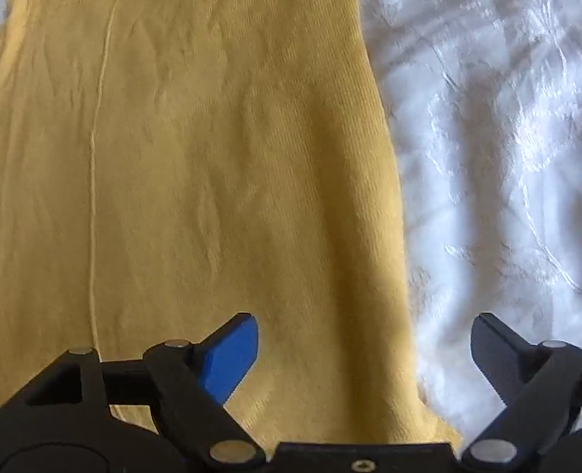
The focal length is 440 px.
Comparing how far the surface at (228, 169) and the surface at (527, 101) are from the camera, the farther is the surface at (228, 169).
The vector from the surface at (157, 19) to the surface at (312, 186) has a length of 0.192 meters.
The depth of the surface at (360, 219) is 0.179 meters.
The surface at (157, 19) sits 0.279 meters from the camera.
